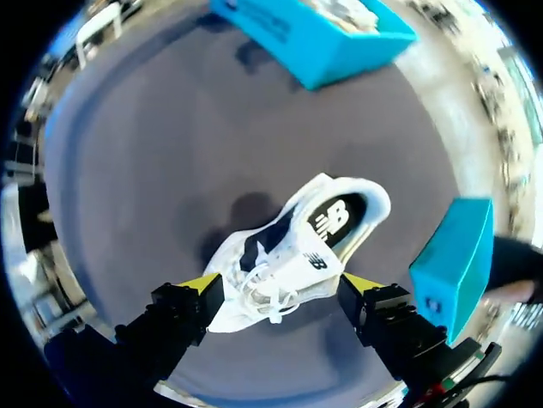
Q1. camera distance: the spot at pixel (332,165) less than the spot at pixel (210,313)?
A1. No

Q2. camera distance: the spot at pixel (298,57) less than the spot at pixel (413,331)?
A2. No

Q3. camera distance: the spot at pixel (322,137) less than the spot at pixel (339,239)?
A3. No

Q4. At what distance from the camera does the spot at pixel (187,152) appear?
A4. The range from the camera to the spot at pixel (187,152) is 24.0 cm.

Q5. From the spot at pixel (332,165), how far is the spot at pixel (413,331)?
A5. The distance from the spot at pixel (332,165) to the spot at pixel (413,331) is 25.5 cm.

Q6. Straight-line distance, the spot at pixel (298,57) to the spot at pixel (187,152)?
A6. The spot at pixel (298,57) and the spot at pixel (187,152) are 22.4 cm apart.

